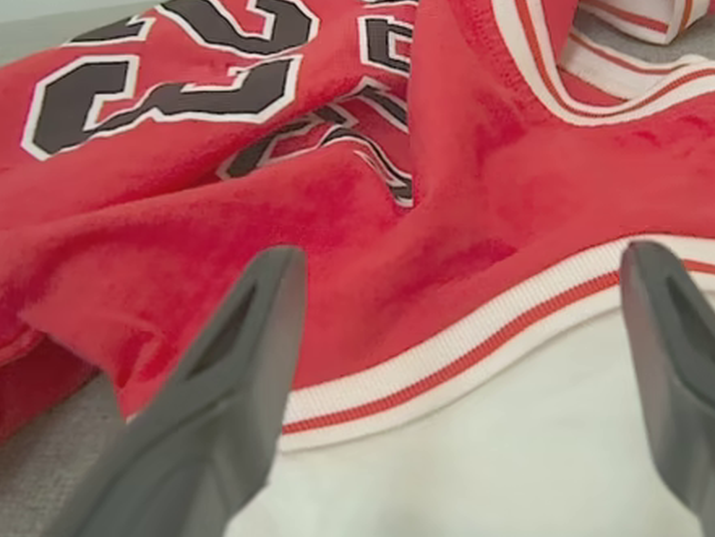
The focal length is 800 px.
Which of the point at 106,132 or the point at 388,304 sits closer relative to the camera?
the point at 388,304

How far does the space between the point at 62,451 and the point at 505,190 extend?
0.411 feet

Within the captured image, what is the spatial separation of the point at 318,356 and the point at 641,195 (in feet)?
0.29

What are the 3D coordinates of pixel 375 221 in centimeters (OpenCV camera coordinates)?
(0.5, -1.2, 20.7)

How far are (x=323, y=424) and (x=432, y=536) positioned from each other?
1.37 inches

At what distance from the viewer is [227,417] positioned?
0.285 feet

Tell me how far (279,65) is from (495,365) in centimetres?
12.4

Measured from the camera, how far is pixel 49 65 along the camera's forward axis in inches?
10.43

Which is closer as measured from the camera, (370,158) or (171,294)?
(171,294)

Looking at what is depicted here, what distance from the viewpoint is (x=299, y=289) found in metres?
0.11

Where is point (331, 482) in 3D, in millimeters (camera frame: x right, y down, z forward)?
(-5, 44, 167)

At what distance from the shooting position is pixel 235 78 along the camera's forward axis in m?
0.25

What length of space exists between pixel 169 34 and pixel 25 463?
0.456 ft

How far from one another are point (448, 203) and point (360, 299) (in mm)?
30

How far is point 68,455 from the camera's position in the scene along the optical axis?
0.668 feet

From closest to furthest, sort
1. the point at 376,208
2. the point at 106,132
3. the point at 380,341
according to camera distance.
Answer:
the point at 380,341 < the point at 376,208 < the point at 106,132

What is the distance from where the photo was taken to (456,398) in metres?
0.17

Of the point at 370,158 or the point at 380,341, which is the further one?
the point at 370,158

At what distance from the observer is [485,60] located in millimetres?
239

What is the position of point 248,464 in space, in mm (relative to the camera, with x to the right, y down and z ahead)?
(-12, 22, 91)

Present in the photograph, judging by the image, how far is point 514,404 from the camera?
0.17 meters

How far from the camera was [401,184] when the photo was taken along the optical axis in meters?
0.23

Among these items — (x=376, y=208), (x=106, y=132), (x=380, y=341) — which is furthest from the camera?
(x=106, y=132)
